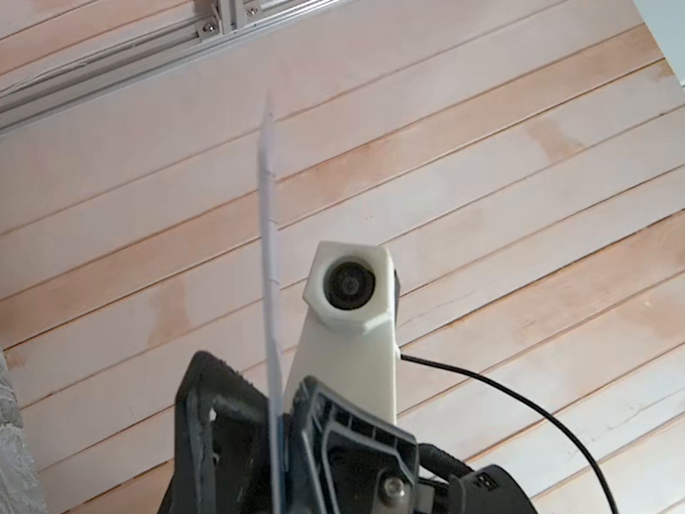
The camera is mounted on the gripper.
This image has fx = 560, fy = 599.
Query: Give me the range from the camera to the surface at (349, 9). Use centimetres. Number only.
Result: 78
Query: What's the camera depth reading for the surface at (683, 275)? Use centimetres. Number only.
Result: 79
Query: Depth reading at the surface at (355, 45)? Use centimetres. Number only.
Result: 77
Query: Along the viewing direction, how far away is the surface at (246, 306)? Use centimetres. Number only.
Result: 69
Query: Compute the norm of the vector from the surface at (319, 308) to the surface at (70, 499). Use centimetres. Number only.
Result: 53
